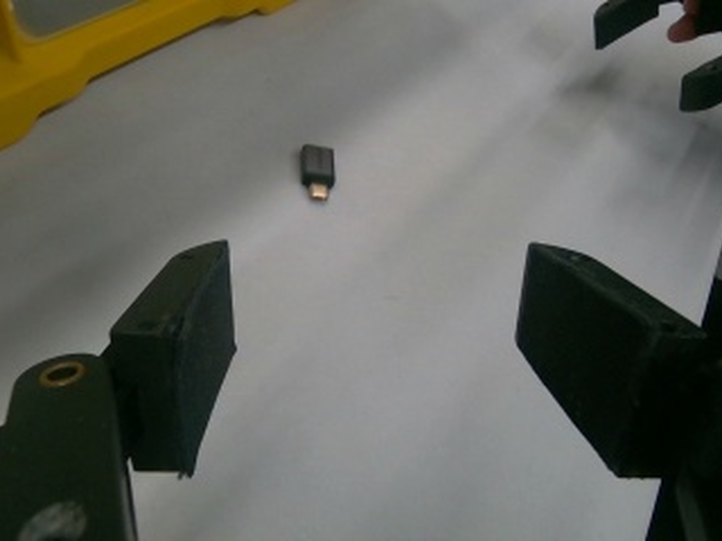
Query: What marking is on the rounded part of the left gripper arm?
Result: a brass-coloured ring
Query: What's the distance to the small black adapter near (317, 167) from the camera position?
Result: 21.2 centimetres.
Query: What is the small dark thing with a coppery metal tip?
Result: a USB adapter
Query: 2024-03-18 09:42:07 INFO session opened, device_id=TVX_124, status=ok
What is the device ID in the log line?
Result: TVX_124
Query: I'd like the distance from the camera to pixel (332, 145).
Result: 23.4 centimetres.
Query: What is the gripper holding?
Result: The gripper isn't holding anything; its jaws are open and empty.
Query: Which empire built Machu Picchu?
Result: Machu Picchu was built by the Inca Empire in the 15th century.
